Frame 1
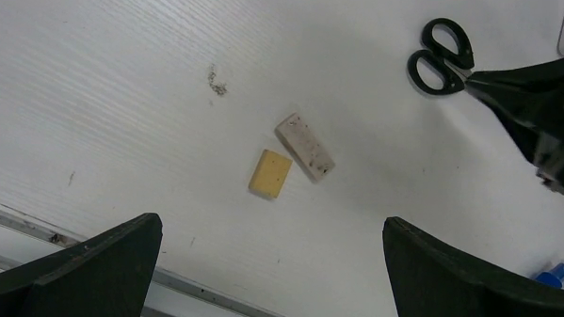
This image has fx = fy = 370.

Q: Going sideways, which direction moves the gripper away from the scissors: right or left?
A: Left.
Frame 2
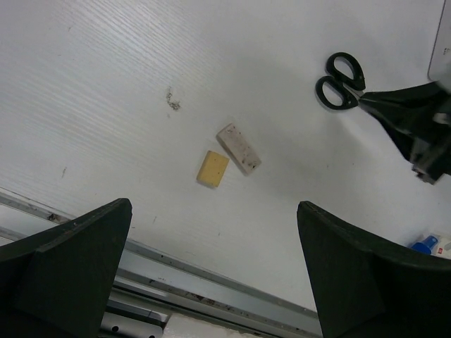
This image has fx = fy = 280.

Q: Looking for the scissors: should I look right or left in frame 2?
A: Right.
